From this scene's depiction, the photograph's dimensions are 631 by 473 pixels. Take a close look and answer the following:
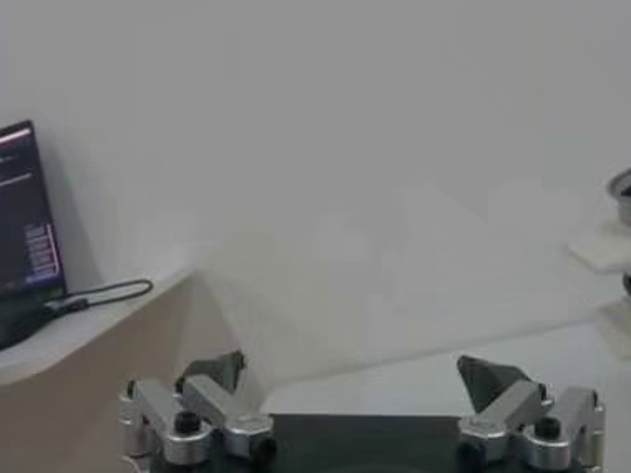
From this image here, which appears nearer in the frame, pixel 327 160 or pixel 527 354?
pixel 527 354

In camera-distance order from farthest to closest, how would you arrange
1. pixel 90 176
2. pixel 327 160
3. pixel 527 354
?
pixel 90 176, pixel 327 160, pixel 527 354

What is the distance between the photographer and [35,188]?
0.801 metres

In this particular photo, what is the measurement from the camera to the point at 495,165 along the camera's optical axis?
696mm

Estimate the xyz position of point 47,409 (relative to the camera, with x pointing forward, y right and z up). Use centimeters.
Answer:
(86.1, -41.8, -26.9)

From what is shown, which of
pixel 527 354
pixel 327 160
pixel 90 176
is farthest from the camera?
pixel 90 176

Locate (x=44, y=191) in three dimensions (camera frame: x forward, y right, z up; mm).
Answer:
(798, -392, 65)

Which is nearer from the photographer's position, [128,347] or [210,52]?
[210,52]

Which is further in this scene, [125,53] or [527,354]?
[125,53]

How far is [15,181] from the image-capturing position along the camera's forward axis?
80.7 cm

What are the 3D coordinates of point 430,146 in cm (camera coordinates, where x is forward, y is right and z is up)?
(71.0, 15.0, 11.7)

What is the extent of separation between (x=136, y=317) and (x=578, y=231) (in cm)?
62.6

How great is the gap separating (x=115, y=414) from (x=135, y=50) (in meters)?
0.539

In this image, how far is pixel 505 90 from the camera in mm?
683

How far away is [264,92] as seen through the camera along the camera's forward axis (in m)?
0.745

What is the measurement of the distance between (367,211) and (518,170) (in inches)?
7.91

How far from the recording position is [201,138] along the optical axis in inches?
30.34

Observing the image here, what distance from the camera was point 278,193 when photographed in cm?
75.7

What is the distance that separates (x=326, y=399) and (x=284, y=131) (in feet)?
1.169

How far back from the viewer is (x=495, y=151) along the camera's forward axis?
0.694 metres

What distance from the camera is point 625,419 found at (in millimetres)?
479

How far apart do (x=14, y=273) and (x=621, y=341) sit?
0.780 metres

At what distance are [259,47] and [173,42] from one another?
4.95 inches
